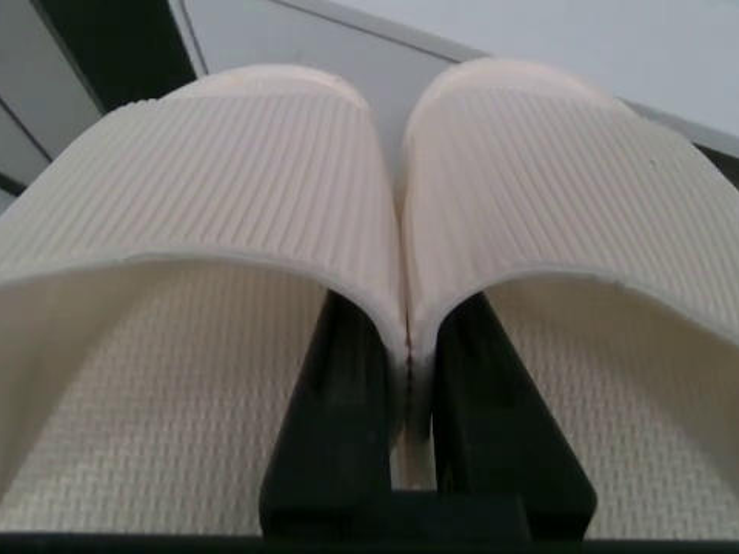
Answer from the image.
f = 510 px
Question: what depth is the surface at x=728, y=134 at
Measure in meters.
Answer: 0.281 m.

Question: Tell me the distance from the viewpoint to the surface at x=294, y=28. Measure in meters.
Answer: 0.328 m.

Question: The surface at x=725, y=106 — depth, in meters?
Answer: 0.293 m.

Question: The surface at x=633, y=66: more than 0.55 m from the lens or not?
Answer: No.

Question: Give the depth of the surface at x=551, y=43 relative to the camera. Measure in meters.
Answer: 0.320 m.

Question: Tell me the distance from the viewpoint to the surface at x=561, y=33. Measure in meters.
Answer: 0.328 m.

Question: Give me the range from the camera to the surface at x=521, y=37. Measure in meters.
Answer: 0.321 m.

